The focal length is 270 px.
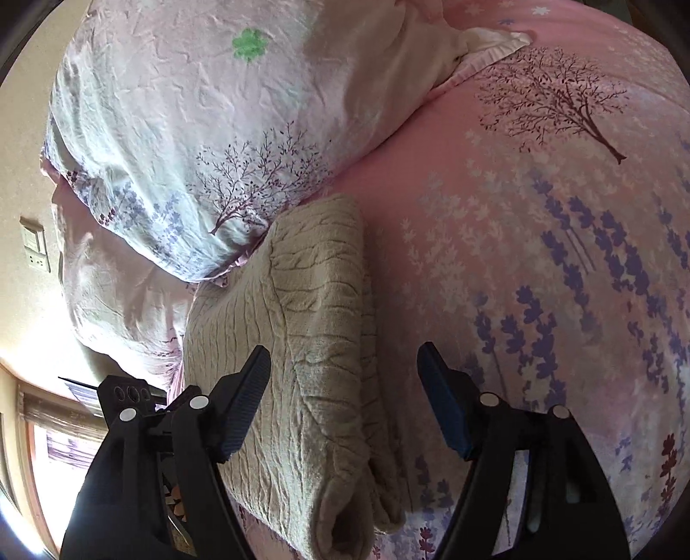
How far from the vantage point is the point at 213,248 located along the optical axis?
0.845ft

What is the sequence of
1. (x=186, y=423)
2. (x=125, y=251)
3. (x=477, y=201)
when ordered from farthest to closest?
(x=125, y=251)
(x=477, y=201)
(x=186, y=423)

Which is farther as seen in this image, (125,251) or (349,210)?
(125,251)

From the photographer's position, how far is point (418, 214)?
15.0 cm

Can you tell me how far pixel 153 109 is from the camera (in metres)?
0.128

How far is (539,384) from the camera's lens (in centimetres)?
8.0

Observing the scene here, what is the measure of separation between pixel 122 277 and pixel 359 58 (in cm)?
40.3

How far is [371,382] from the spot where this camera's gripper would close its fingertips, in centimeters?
2.3

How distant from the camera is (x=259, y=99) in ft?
0.442

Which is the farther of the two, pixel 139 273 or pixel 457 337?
pixel 139 273

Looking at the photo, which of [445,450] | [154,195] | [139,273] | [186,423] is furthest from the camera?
[139,273]

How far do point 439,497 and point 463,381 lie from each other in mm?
70

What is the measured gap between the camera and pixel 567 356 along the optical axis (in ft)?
0.243

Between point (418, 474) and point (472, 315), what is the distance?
8.5cm

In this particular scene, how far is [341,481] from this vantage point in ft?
0.275

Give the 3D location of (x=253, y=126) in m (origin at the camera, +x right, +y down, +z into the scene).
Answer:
(-0.061, -0.104, 0.150)

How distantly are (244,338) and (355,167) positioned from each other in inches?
6.29

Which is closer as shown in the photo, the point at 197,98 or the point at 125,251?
the point at 197,98

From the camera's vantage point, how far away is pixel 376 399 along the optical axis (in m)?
0.131

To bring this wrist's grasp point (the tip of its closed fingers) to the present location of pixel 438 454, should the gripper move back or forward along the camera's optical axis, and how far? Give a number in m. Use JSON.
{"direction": "back", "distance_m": 0.028}

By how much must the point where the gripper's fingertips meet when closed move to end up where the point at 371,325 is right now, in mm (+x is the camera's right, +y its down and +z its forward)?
(15, -10, 22)

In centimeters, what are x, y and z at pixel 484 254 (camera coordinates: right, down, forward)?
(6.7, -1.2, 11.4)

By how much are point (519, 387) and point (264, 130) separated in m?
0.204

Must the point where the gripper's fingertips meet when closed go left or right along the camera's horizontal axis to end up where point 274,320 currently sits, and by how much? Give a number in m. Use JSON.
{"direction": "left", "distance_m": 0.043}

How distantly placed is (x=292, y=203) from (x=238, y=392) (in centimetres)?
18.1

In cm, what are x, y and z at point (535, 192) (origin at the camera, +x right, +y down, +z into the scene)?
(9.2, -4.3, 9.9)

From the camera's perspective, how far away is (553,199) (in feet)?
0.301
